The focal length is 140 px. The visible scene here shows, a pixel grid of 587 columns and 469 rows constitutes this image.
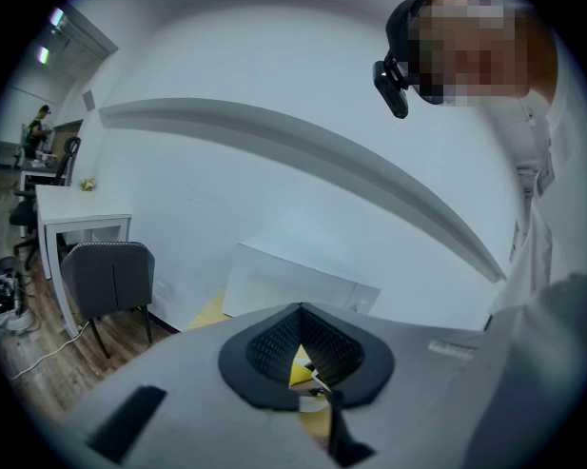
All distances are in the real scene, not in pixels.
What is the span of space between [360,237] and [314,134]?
54.5 cm

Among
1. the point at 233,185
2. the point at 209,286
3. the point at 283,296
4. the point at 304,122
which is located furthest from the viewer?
the point at 209,286

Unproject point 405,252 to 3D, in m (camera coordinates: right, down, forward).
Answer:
(0.657, 0.106, 0.711)

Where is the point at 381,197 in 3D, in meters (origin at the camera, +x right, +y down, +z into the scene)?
(0.468, -0.198, 0.678)

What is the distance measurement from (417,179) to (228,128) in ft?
3.199

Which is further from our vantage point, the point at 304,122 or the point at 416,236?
the point at 416,236

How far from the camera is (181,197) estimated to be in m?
0.668

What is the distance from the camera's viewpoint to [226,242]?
698mm

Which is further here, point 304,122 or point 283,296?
point 304,122

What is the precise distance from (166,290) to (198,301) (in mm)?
260

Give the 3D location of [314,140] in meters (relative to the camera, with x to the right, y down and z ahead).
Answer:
(0.100, -0.455, 0.617)

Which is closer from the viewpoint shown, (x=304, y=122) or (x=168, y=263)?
(x=304, y=122)

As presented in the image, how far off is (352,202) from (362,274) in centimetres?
39.2

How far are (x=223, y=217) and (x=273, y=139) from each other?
1.540ft

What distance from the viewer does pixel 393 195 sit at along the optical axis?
677mm

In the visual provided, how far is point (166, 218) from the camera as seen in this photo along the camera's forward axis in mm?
681

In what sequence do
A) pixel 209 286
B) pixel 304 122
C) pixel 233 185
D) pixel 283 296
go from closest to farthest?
pixel 283 296
pixel 304 122
pixel 233 185
pixel 209 286

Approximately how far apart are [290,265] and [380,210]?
23.39 inches

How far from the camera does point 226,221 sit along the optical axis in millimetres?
686

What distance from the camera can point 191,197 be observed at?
67.0cm

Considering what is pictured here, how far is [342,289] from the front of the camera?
1.285ft

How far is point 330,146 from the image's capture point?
2.004 ft

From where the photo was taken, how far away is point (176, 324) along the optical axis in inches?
30.42
